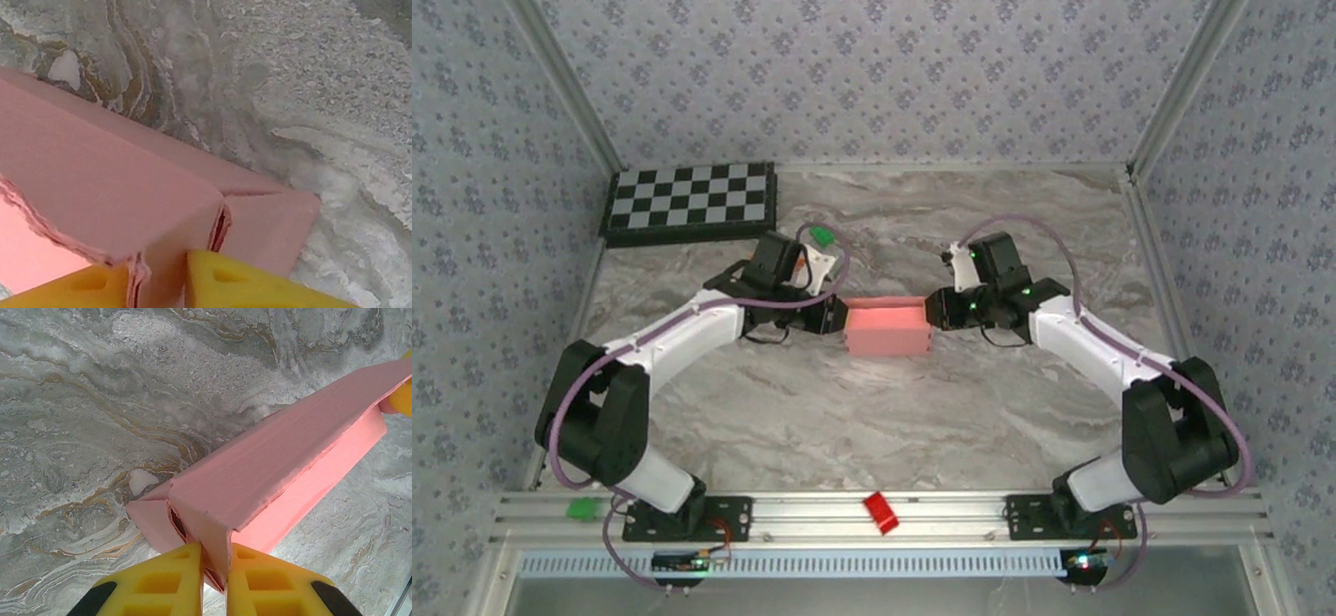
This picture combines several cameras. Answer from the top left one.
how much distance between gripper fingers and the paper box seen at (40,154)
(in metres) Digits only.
0.033
